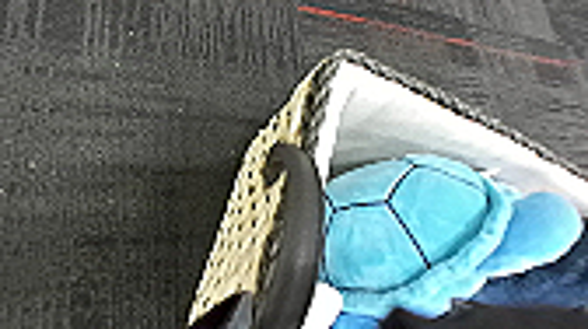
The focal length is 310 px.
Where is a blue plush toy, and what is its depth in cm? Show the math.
Location: (432, 229)
Endpoints: (429, 155), (460, 295)
Size in pixels = √((460 − 429)² + (295 − 155)²) = 143 px
Physical size ≈ 9.0 cm
Distance from the camera = focal length × physical size ÷ size in pixels = 310 × 9.0 ÷ 143 = 19.5 cm
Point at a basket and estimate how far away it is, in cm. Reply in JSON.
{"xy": [365, 117], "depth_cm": 23.1}
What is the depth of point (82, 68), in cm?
30.4
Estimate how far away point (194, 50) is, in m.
0.354
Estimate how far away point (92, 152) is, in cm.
28.7
